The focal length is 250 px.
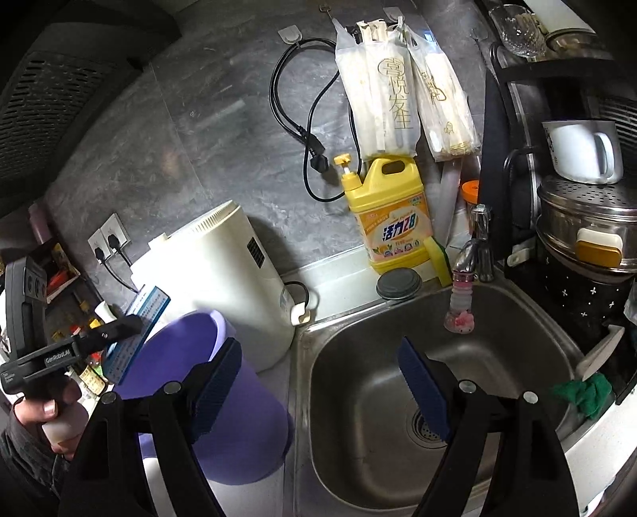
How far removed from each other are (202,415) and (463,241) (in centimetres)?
55.5

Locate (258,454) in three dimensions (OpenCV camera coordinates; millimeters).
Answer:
(-64, 194, 201)

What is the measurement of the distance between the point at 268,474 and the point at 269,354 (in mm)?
195

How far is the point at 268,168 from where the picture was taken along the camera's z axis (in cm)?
45.0

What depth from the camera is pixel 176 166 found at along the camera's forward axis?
430 mm

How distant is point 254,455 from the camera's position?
19.7 centimetres

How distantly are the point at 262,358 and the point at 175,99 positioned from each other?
551mm

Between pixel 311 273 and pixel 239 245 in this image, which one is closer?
pixel 239 245

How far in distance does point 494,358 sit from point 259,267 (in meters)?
0.456

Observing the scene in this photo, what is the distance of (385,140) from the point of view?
1.178ft

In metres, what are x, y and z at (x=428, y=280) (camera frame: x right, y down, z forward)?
(0.198, 0.016, 0.416)

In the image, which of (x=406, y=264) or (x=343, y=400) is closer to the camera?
(x=343, y=400)

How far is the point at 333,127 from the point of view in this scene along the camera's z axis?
1.354 ft

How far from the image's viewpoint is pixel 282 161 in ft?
1.458

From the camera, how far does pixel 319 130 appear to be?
1.361 feet

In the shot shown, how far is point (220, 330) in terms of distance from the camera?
214 millimetres

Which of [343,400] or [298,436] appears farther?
[343,400]

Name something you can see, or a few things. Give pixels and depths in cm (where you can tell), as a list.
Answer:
- dish rack (518, 125)
- steel sink (398, 398): 40.3 cm
- yellow detergent bottle (390, 215): 41.6 cm
- tap (474, 247): 28.0 cm
- bin (247, 424): 19.5 cm
